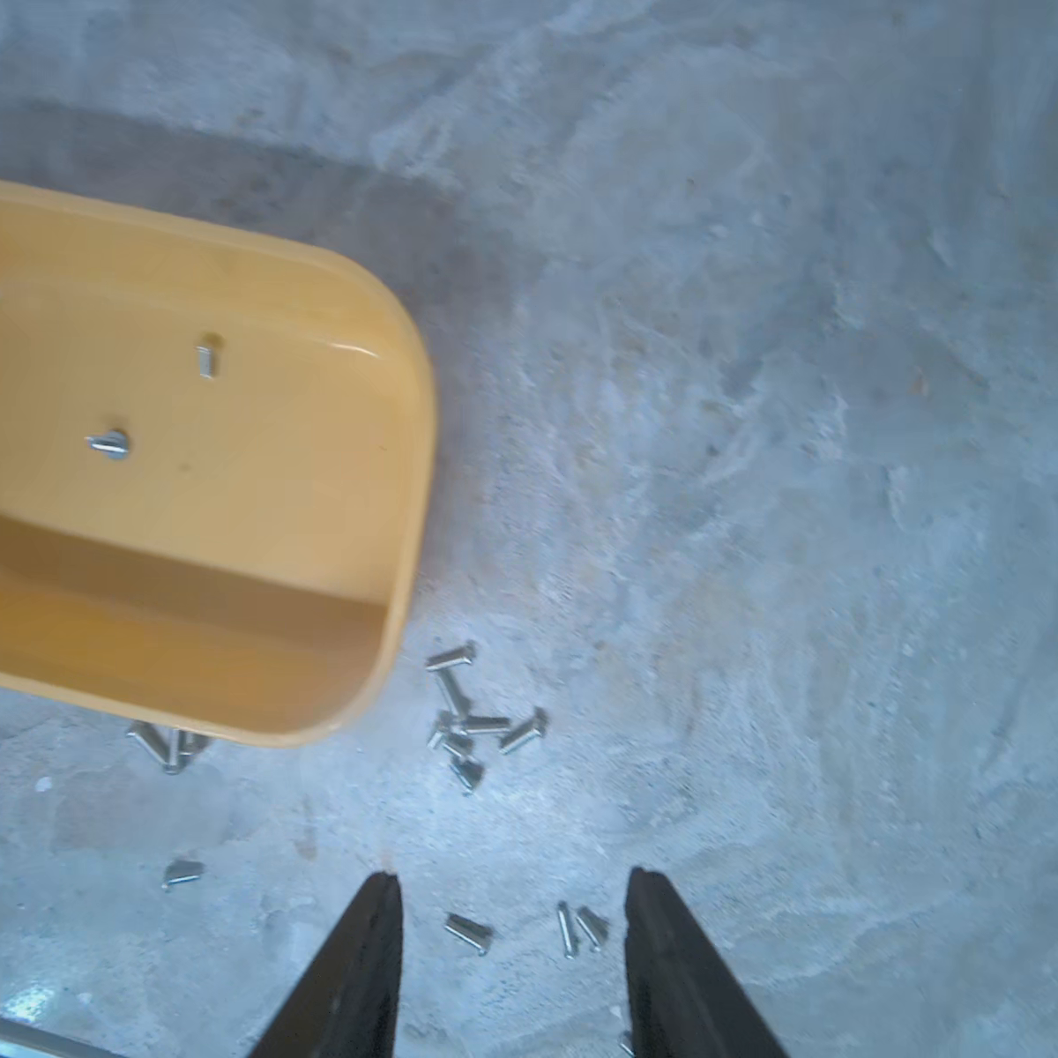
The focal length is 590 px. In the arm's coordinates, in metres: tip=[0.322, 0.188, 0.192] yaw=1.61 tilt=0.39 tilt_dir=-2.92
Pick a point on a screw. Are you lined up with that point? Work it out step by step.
Screw: pixel (459, 927)
Where the gripper would land: (546, 643)
Gap right in the picture ≈ -0.041 m
Gap up in the picture ≈ -0.133 m
Picture right, in the arm's axes = (cos(yaw), sin(yaw)) = (cos(1.61), sin(1.61)) = (-0.039, 0.999)
Picture up, in the arm's axes = (-sin(yaw), cos(yaw)) = (-0.999, -0.039)
Move = gap right × picture right + gap up × picture up = -0.041 × (-0.039, 0.999) + (-0.133) × (-0.999, -0.039) = (0.134, -0.036) m
Target = tip + move = (0.322, 0.188) + (0.134, -0.036) = (0.456, 0.152) m
Distance to move = √(0.134² + (-0.036)²) = 0.139 m
Lined up (within 0.02 m)? 0.139 ≥ 0.02, so no
